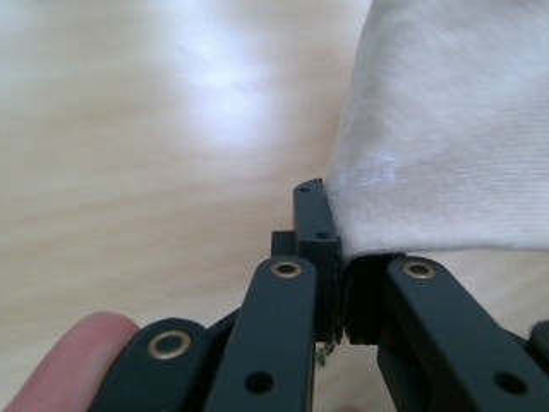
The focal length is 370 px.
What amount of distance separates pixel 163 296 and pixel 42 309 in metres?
0.04

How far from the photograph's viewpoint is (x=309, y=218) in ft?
0.30

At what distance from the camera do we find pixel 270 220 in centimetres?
16.4

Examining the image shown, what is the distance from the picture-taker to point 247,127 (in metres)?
0.20

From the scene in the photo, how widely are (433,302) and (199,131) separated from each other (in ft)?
0.53

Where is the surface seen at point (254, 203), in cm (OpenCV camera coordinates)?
(-0.9, -0.1, 17.0)

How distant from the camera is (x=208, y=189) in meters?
0.17

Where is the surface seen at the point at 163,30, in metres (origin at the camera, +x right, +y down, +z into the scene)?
(-0.077, -0.122, 0.262)

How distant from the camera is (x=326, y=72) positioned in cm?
23.8

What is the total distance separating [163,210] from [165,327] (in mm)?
108

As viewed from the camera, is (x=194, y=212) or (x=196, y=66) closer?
(x=194, y=212)

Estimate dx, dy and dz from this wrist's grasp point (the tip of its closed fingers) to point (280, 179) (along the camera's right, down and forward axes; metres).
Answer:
(-0.012, -0.020, 0.066)

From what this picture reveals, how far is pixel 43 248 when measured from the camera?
0.15 metres

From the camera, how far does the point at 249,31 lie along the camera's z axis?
267 millimetres

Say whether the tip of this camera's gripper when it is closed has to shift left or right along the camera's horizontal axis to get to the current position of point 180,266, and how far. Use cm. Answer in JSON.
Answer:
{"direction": "left", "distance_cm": 5.2}

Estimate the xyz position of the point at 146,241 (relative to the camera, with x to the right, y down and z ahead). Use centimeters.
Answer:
(-5.2, 1.4, 15.5)

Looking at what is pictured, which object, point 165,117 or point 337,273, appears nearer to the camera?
point 337,273

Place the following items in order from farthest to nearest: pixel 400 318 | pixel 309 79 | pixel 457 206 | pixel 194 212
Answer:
1. pixel 309 79
2. pixel 194 212
3. pixel 457 206
4. pixel 400 318

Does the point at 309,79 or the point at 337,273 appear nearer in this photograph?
the point at 337,273

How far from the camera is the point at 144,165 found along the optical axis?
0.595ft

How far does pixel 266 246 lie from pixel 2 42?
224 mm

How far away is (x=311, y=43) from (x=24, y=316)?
0.748 ft

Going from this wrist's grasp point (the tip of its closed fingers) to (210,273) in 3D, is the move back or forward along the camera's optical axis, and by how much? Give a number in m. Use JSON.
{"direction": "forward", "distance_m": 0.034}

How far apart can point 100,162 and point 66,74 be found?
0.266 ft

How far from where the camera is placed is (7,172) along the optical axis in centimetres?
17.5

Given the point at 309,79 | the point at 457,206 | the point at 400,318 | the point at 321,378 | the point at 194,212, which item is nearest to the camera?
the point at 400,318

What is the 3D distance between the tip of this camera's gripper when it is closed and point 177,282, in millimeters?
64
